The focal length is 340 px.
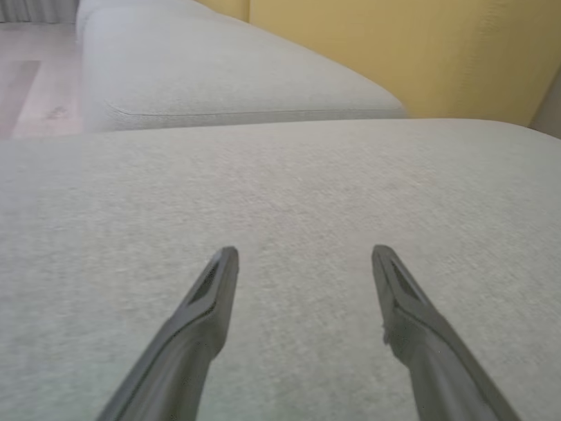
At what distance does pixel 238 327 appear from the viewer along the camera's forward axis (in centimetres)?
13.2

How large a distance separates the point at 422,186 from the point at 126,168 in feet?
0.68

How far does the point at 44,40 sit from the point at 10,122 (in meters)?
1.49

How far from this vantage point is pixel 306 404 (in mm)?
110

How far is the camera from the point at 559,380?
12.6 centimetres

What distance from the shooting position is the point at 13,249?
6.18 inches

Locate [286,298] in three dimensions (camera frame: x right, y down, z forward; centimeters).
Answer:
(0.3, 3.8, 14.6)

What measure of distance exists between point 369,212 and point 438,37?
0.60 meters

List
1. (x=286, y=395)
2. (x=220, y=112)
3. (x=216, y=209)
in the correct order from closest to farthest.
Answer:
(x=286, y=395) → (x=216, y=209) → (x=220, y=112)

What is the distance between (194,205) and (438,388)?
0.531 feet

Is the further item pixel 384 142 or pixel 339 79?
pixel 339 79

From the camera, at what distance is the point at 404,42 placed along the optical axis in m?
0.71

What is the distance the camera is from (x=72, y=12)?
287.7cm

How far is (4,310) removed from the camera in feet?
0.43

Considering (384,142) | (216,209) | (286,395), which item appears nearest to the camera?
(286,395)

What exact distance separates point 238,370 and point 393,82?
2.510ft

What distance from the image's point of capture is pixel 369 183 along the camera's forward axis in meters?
0.24

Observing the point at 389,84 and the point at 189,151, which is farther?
the point at 389,84

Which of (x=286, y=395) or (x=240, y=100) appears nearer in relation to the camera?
(x=286, y=395)

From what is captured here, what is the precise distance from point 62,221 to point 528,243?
0.27m

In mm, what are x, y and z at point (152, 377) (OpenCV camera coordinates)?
(-24, 32, 64)

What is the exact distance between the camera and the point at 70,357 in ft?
0.38

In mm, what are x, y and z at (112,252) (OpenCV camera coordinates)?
(-77, 20, 160)
